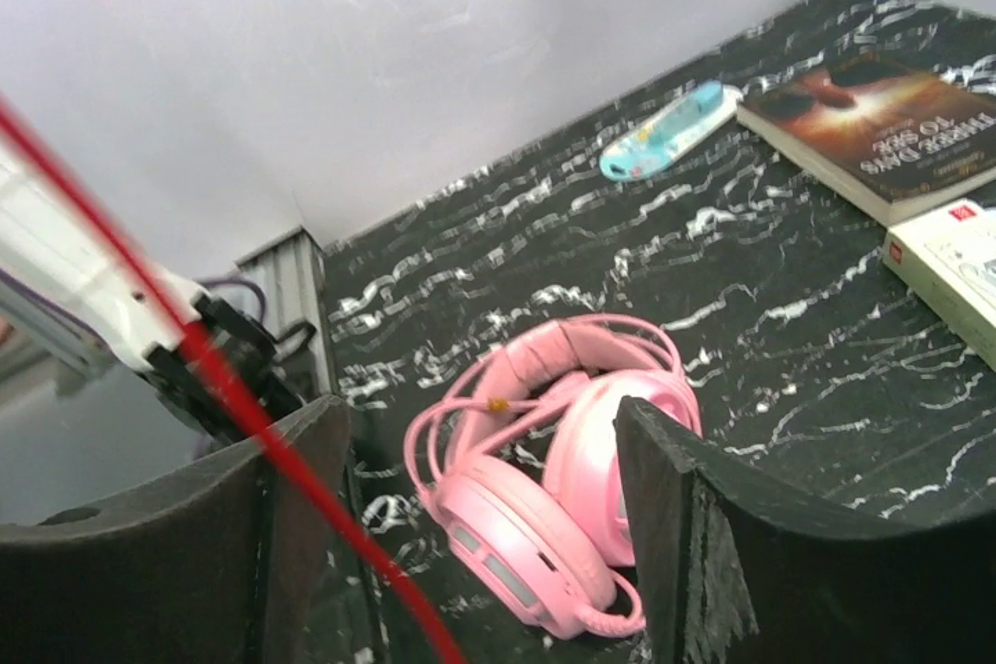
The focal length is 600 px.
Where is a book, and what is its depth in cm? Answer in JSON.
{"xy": [894, 134], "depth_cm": 49.0}
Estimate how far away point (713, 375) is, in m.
0.417
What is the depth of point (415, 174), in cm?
74.5
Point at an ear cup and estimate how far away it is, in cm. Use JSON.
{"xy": [519, 542], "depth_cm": 28.1}
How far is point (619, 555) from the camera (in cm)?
30.2
